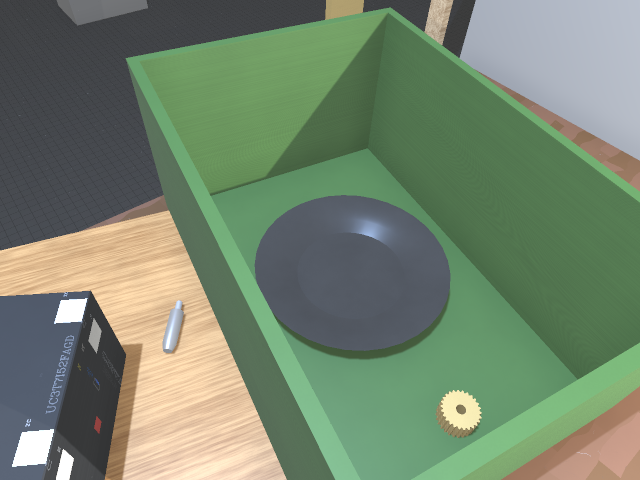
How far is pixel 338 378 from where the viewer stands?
1.287ft

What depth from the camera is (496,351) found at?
415 mm

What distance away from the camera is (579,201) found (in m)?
0.34

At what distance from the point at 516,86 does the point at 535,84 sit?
30 mm

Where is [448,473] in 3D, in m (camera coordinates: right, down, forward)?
(0.052, 0.094, 0.191)

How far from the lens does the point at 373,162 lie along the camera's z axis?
22.71 inches

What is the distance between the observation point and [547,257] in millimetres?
387

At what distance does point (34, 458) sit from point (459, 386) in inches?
11.87

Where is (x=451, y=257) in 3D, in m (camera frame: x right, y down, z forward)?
(0.134, 0.018, 0.484)

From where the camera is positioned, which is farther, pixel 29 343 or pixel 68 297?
pixel 68 297

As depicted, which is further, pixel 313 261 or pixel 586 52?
pixel 586 52

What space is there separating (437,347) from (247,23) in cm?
281.9

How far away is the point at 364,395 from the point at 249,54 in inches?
12.33

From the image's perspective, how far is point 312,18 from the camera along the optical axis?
2.90m

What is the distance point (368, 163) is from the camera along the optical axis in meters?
0.57

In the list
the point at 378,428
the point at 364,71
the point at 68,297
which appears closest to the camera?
the point at 68,297

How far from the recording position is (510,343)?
42.1 centimetres
